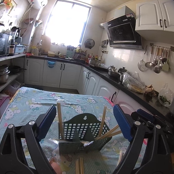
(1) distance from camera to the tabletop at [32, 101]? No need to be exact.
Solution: 17 inches.
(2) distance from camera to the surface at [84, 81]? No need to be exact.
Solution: 63 inches.
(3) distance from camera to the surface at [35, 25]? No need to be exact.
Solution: 50 inches.
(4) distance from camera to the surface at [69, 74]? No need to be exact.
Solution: 70 inches.
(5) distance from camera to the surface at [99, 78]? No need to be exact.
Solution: 44 inches.
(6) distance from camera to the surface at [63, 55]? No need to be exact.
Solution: 76 inches.
